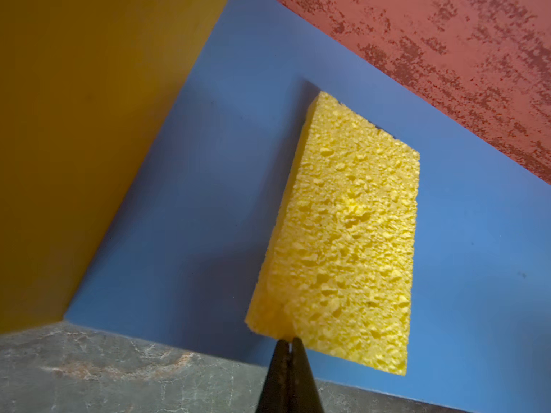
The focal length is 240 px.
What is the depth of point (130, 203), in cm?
10.1
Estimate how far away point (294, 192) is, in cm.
11.3
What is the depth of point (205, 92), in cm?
12.8
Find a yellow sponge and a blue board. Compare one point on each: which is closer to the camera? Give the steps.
Yellow sponge: at (333, 288), depth: about 10.8 cm
Blue board: at (523, 340), depth: about 16.9 cm
Compare the depths: 10.8 < 16.9
Closer to the camera: yellow sponge
